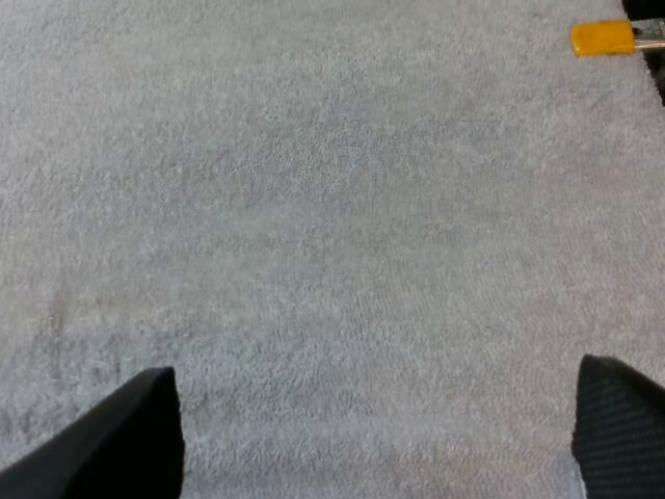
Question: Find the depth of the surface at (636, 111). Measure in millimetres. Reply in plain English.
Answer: Looks like 363 mm.

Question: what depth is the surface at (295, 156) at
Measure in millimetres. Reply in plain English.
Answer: It's roughly 366 mm from the lens.

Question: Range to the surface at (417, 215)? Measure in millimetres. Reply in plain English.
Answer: Around 343 mm.

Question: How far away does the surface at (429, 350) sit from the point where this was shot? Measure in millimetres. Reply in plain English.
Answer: Maybe 296 mm.

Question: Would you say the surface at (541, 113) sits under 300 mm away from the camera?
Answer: no

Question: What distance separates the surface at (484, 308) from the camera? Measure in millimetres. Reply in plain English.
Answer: 305 mm.

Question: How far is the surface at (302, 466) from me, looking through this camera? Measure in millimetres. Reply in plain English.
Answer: About 274 mm from the camera.

